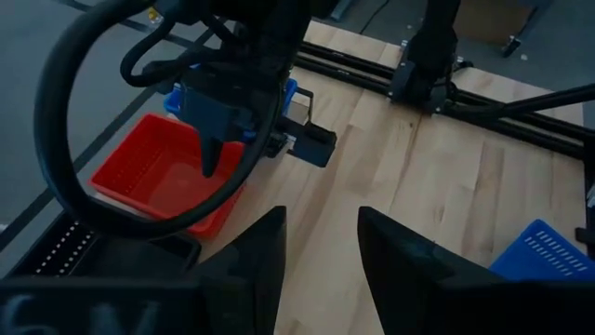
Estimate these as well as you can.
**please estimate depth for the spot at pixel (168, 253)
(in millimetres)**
Approximately 348 millimetres.

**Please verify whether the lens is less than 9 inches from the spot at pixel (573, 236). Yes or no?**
No.

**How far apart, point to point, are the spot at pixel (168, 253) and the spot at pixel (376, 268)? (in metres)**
Approximately 0.320 metres.

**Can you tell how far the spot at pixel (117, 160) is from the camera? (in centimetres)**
Approximately 35.7 centimetres.

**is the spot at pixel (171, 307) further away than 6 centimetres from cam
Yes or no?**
No.

